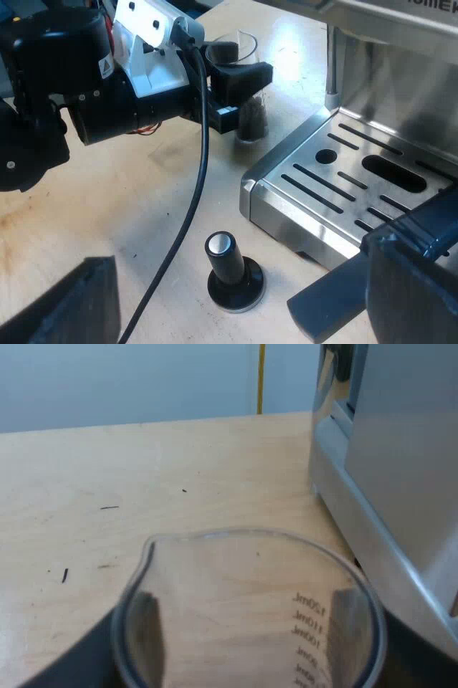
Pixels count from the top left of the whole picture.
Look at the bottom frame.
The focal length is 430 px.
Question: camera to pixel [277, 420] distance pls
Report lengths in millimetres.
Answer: About 418 mm

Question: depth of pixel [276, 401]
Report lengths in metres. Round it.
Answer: About 0.88 m

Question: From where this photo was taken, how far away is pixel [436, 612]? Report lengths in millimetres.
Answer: About 167 mm

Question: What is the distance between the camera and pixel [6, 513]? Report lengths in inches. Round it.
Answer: About 12 in

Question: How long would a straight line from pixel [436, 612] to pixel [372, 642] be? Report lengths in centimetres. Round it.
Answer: About 9 cm

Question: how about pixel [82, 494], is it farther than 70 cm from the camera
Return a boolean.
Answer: False

